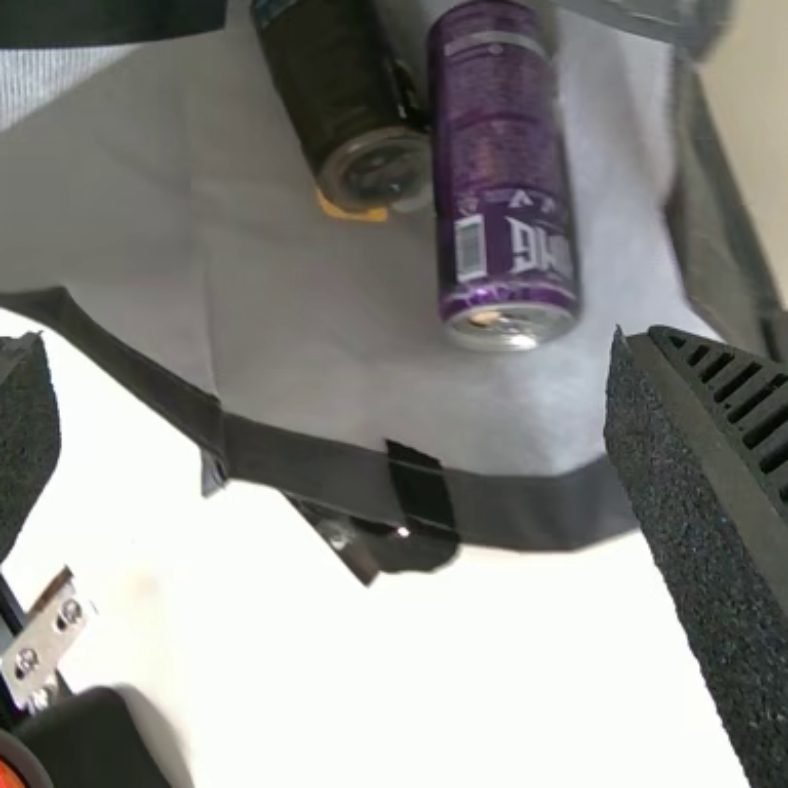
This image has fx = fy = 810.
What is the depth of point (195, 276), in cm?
31.6
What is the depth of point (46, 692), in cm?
44.1
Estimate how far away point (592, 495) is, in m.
0.325
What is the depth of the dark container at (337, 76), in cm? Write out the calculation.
Physical size ≈ 5.8 cm
Edge pixels: (285, 108), (395, 63)
Apparent size = sqrt((395 - 285)^2 + (108 - 63)^2) = 119 px
Depth = focal length * physical size / apparent size = 810 * 5.8 / 119 = 39.5 cm
